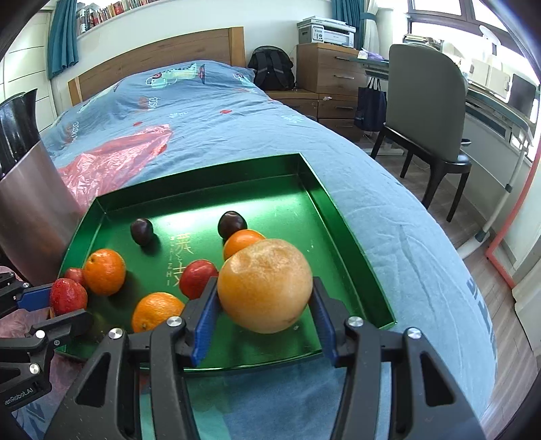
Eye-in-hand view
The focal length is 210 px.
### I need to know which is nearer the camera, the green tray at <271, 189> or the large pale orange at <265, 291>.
large pale orange

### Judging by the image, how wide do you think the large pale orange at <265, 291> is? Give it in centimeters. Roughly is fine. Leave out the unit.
5

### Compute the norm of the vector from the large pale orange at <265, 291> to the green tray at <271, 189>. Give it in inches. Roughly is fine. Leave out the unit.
7

